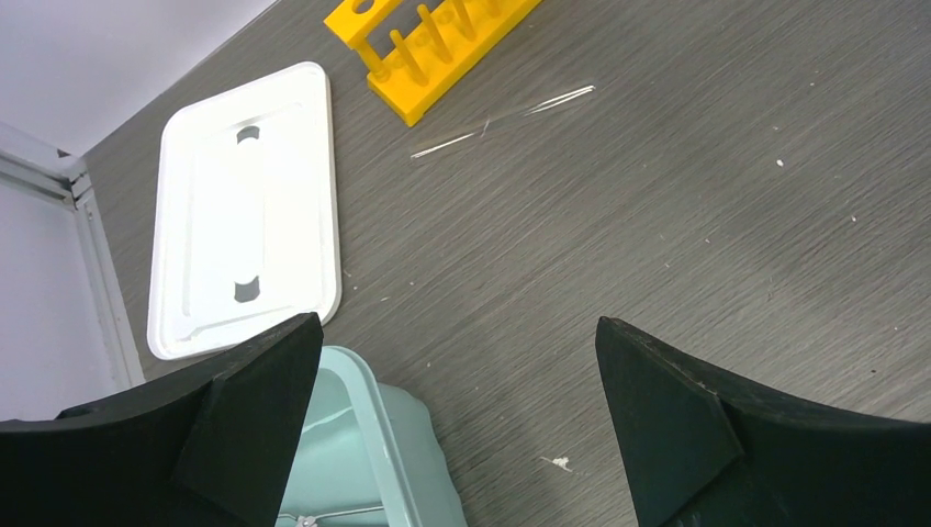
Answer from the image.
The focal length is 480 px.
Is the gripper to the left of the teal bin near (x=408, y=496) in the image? Nope
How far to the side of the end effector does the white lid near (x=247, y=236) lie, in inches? Left: 8.6 inches
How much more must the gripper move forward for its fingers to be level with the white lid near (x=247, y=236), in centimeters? Approximately 25.0 centimeters
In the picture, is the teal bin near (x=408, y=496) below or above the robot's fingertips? Below
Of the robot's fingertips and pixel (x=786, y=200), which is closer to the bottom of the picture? The robot's fingertips
